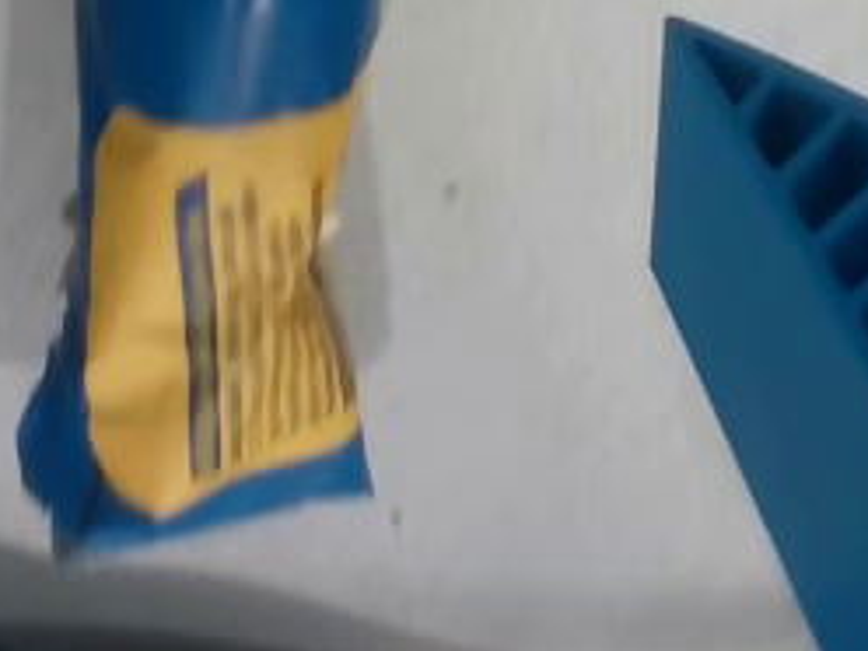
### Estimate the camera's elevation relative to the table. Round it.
~0.23m.

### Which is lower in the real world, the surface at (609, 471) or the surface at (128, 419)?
The surface at (609, 471).

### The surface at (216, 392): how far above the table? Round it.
~0.03m.

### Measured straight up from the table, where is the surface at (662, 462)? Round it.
~0.00m.

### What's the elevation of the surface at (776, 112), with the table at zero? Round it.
~0.10m.

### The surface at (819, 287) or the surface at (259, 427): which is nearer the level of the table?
The surface at (259, 427).

